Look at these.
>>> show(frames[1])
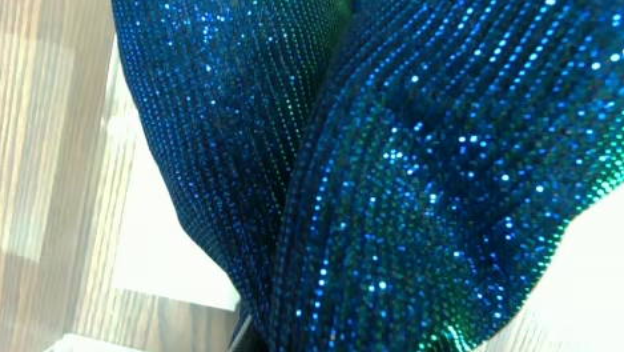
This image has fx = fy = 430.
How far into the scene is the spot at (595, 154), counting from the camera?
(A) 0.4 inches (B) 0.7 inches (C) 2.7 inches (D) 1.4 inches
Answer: (C) 2.7 inches
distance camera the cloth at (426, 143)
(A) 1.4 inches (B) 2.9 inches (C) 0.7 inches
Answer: (B) 2.9 inches
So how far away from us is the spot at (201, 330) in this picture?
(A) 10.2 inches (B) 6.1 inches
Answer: (A) 10.2 inches
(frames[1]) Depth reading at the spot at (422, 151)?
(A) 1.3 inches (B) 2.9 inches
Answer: (B) 2.9 inches
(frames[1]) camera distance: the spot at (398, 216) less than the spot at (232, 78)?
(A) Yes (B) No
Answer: (A) Yes
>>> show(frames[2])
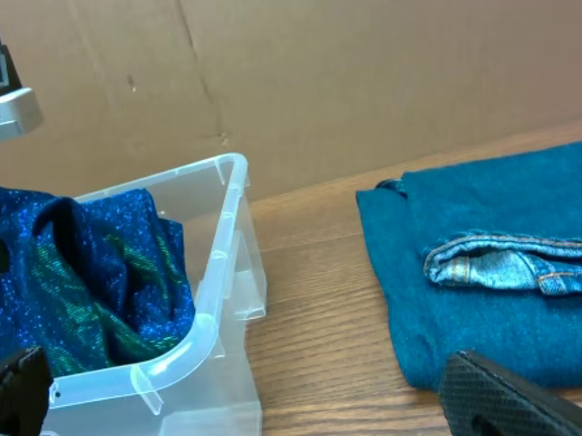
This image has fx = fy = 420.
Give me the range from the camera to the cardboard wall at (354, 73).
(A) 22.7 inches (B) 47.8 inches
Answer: (A) 22.7 inches
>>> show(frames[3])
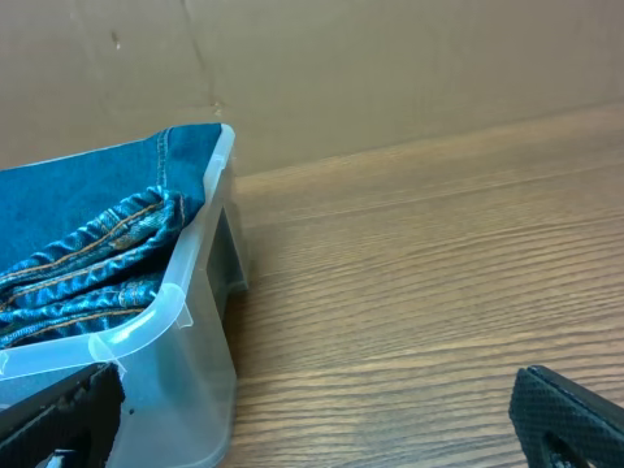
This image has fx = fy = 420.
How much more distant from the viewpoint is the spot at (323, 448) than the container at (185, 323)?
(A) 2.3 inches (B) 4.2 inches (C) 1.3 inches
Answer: (A) 2.3 inches
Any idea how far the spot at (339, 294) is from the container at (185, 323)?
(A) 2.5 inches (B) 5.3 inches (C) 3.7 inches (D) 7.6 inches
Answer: (D) 7.6 inches
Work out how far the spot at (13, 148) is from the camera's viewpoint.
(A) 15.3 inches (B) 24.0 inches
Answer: (B) 24.0 inches
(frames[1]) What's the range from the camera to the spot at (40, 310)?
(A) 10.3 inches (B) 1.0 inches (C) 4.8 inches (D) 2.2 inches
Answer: (A) 10.3 inches
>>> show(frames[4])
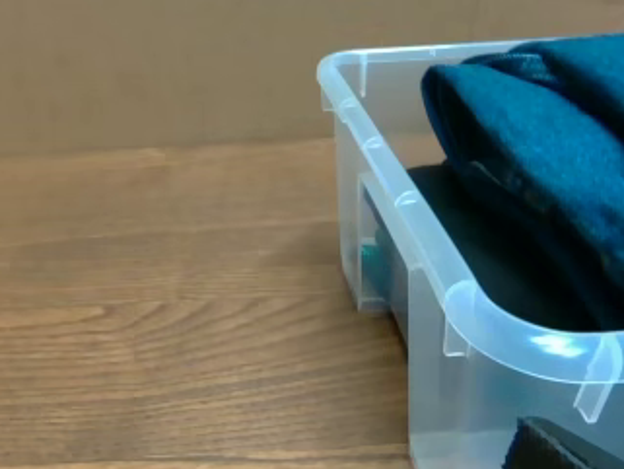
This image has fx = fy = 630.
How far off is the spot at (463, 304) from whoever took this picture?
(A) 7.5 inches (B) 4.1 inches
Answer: (A) 7.5 inches
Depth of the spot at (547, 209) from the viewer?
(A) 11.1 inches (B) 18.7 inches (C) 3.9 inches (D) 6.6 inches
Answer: (A) 11.1 inches
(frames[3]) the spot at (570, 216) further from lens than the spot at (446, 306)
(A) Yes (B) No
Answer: (A) Yes
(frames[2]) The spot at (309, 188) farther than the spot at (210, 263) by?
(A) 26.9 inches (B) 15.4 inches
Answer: (B) 15.4 inches
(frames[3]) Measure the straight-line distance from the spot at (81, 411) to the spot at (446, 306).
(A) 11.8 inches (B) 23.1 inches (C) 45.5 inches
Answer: (A) 11.8 inches
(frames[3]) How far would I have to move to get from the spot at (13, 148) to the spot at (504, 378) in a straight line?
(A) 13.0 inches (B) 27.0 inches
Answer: (B) 27.0 inches
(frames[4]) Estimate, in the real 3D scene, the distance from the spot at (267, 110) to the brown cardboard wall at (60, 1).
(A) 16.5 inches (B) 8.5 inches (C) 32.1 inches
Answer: (B) 8.5 inches
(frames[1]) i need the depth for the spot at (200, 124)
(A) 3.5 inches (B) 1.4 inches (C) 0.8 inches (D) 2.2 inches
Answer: (A) 3.5 inches
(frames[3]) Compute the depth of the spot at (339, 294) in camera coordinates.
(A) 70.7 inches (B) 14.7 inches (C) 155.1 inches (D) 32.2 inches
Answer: (B) 14.7 inches
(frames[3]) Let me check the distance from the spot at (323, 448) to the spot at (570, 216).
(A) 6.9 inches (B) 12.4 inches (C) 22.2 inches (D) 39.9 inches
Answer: (B) 12.4 inches
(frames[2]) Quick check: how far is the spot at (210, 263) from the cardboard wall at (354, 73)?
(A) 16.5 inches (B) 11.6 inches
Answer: (A) 16.5 inches
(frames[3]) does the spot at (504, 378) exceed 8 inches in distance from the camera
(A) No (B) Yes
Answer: (B) Yes
